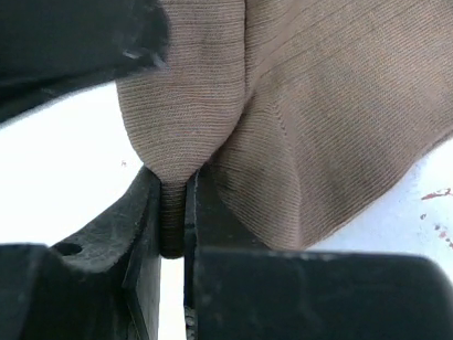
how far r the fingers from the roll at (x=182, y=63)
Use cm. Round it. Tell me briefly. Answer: From the fingertips, the distance to the roll at (x=182, y=63) comes to 4 cm.
